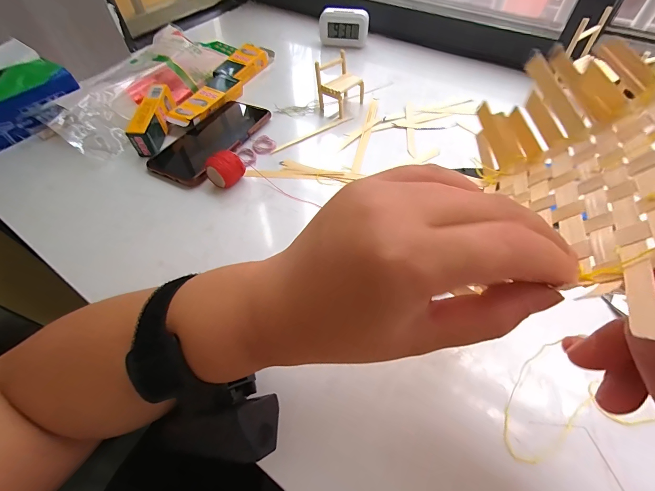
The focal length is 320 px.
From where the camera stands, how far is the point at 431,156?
39.2 centimetres

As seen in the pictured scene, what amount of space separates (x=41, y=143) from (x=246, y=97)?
0.901 ft

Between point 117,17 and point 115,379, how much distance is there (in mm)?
612

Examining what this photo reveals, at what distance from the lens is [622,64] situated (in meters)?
0.166

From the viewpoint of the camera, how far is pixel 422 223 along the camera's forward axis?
107 millimetres

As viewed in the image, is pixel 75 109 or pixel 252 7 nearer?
pixel 75 109

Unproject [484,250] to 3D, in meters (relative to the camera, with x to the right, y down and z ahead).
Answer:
(0.050, 0.002, 0.100)

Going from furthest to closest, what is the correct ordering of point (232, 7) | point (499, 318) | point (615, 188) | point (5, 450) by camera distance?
point (232, 7), point (5, 450), point (615, 188), point (499, 318)

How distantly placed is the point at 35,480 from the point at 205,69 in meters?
0.525

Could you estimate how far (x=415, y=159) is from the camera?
386mm

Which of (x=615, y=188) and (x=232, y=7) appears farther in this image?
(x=232, y=7)

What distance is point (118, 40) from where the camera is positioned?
0.541 meters

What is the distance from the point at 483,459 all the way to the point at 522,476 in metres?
0.023

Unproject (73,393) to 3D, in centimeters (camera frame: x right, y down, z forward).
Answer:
(-16.4, 9.6, 20.4)

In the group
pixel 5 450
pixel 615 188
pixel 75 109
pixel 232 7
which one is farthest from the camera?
pixel 232 7

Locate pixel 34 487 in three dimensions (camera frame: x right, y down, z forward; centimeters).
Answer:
(-18.8, 15.6, 20.3)

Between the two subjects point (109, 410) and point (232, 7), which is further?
point (232, 7)

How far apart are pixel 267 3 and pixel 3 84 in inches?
21.27

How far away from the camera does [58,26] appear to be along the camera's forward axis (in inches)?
19.61

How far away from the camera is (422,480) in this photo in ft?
0.674

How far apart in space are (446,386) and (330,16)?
594mm

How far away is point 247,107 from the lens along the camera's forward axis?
18.88 inches

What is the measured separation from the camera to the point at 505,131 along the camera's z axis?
0.691 ft
